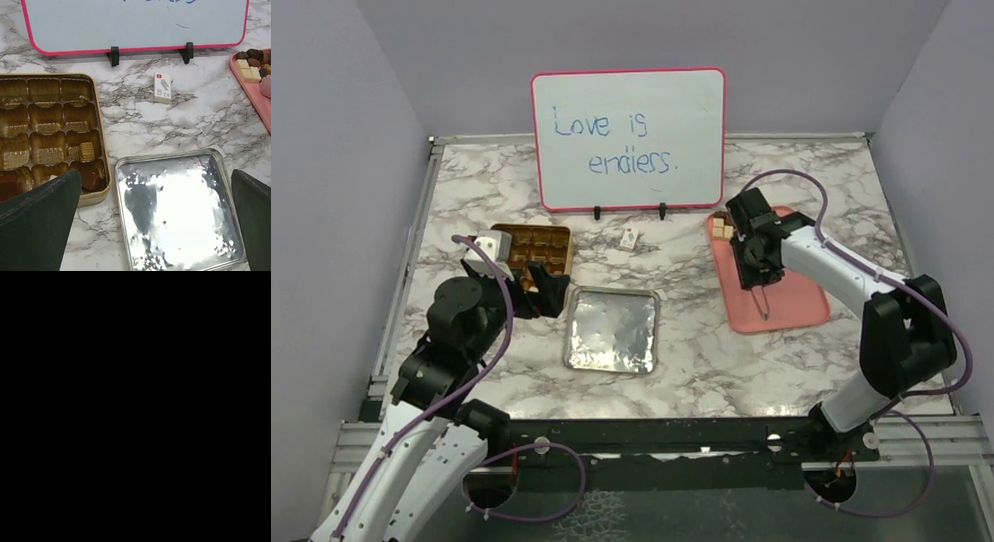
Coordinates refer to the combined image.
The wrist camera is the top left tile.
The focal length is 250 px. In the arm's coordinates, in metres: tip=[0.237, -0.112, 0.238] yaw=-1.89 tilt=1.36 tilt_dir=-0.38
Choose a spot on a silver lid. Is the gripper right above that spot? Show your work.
Silver lid: pixel (177, 217)
Going straight down, the gripper lands at: (113, 232)
Error right in the picture ≈ 0.092 m
Error up in the picture ≈ 0.025 m
Picture right, in the arm's axes = (cos(yaw), sin(yaw)) = (cos(-1.89), sin(-1.89)) = (-0.314, -0.949)
Picture up, in the arm's axes = (-sin(yaw), cos(yaw)) = (0.949, -0.314)
Move = error right * picture right + error up * picture up = 0.092 * (-0.314, -0.949) + 0.025 * (0.949, -0.314) = (-0.005, -0.095) m
New position = tip + move = (0.237, -0.112) + (-0.005, -0.095) = (0.232, -0.207) m
Distance to move = sqrt((-0.005)^2 + (-0.095)^2) = 0.095 m
Lined up (within 0.02 m)? 0.095 >= 0.02, so no
